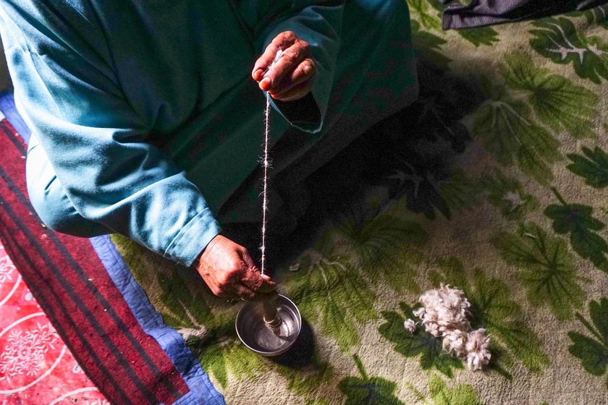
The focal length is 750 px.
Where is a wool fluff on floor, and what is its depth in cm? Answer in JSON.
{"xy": [452, 325], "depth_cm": 168.3}
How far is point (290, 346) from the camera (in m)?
1.67
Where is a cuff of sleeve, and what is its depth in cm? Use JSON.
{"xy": [192, 239], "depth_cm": 138.5}
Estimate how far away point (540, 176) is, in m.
1.94
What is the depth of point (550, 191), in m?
1.92
